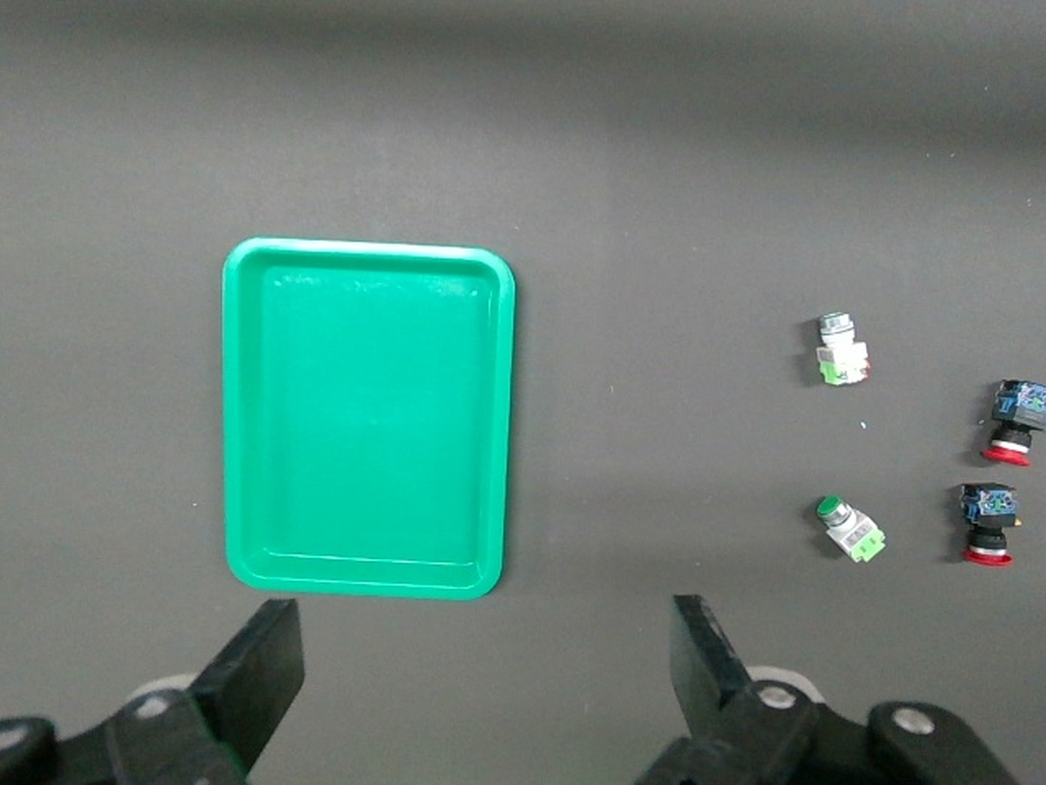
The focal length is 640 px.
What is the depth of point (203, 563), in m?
0.633
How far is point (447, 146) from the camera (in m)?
0.580
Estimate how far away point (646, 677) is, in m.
0.650
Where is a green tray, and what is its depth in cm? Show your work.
Pixel: (368, 350)
Opposite edges: (355, 593), (371, 245)
Apparent size = sqrt((371 - 355)^2 + (593 - 245)^2) = 348 px
Physical size: about 33.2 cm
Distance from the camera = focal length * physical size / apparent size = 640 * 33.2 / 348 = 61.1 cm
